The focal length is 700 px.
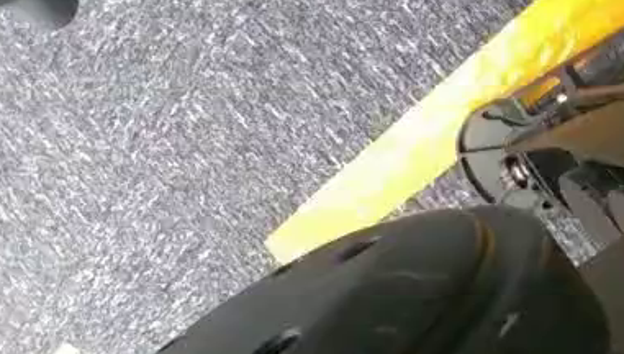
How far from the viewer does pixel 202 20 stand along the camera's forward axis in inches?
20.54

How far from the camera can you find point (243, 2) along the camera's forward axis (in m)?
0.511

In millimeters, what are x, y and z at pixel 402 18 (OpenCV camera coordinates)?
(54, -100, 478)

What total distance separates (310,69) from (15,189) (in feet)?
0.920

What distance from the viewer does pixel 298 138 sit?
51.4 cm

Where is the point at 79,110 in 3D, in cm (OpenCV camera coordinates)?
(-19.1, -5.5, 55.9)

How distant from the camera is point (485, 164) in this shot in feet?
1.527

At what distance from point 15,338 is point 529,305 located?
0.623 m

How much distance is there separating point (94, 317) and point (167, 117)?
191 millimetres

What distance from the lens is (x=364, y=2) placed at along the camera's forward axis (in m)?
0.485

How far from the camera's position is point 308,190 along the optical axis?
518mm

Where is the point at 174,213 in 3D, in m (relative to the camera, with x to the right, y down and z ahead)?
(-0.111, 0.029, 0.552)

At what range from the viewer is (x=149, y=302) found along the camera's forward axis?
0.572 meters

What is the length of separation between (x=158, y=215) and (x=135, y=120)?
0.078m

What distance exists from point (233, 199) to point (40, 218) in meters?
0.183

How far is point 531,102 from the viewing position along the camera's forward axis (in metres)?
0.453

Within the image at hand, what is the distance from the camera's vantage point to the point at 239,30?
51.5cm

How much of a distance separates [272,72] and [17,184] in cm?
25.1
